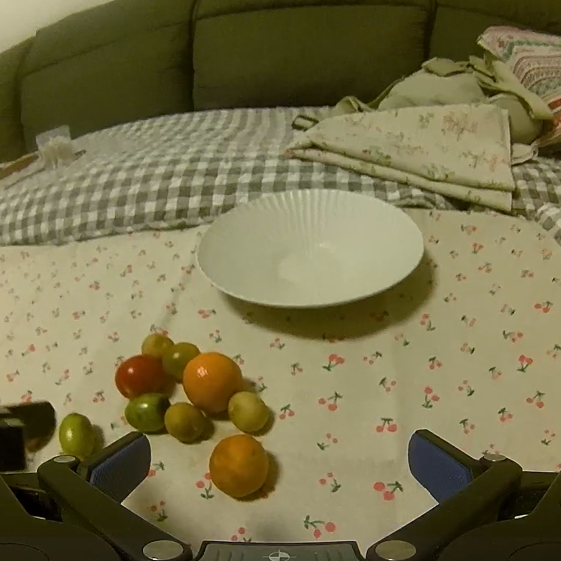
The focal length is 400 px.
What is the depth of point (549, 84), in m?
0.422
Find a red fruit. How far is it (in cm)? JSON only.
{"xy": [139, 375], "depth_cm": 27.7}
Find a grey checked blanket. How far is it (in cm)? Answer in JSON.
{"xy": [172, 171], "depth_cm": 49.4}
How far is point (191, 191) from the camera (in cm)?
47.7
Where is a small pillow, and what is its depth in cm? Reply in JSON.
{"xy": [555, 63], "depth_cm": 41.7}
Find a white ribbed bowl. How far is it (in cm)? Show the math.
Location: (295, 248)
Edge pixels: (198, 248), (423, 248)
Apparent size = 423 - 198 = 225 px
Real size ≈ 21.1 cm
Depth = focal length * real size / apparent size = 400 * 21.1 / 225 = 37.5 cm
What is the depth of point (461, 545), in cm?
5.5
